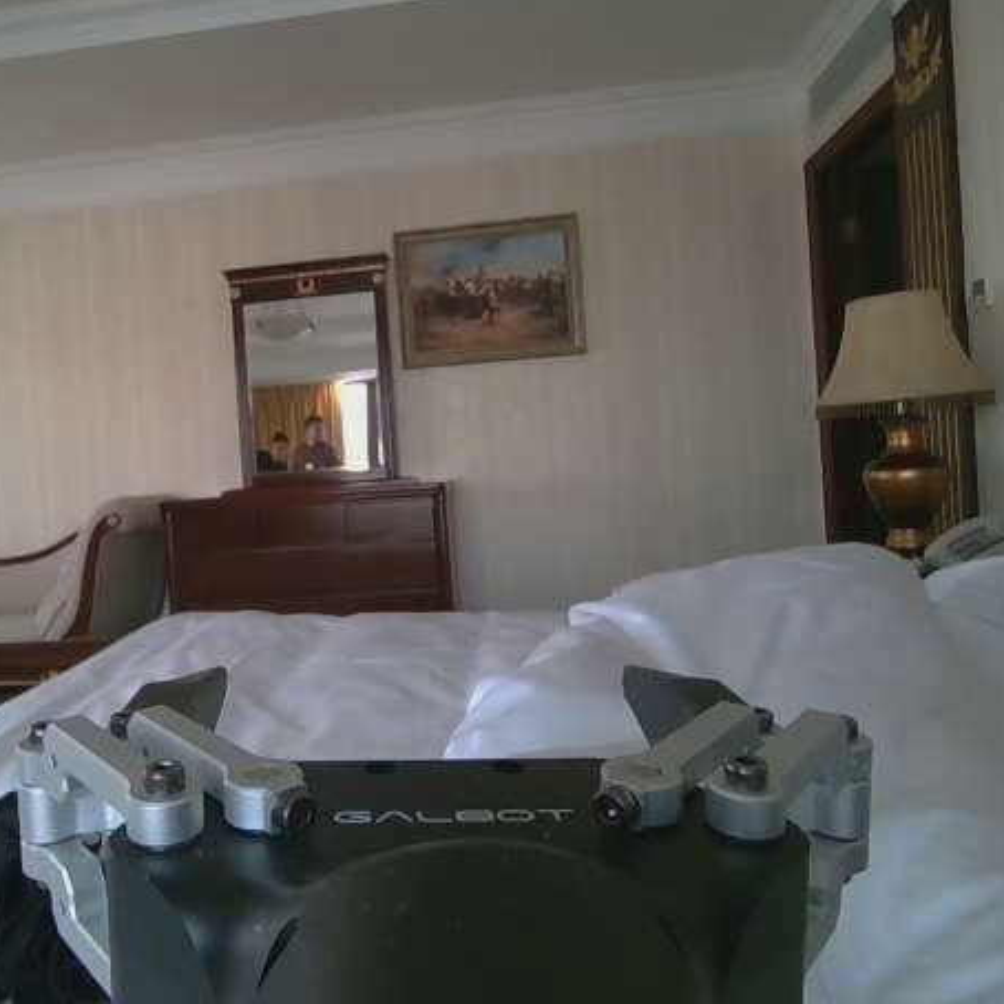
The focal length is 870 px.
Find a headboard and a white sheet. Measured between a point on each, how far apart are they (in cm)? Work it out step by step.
Headboard: pixel (310, 545), depth ≈ 344.1 cm
White sheet: pixel (963, 910), depth ≈ 45.4 cm
Offset across the image ≈ 57.5 cm
Depth offset = 344.1 - 45.4 = 298.7 cm
Total distance = √(offset across the image² + depth offset²) = √(57.5² + 298.7²) = 304.2 cm
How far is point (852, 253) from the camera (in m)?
3.41
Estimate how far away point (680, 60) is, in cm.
342.2
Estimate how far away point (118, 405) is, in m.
4.04
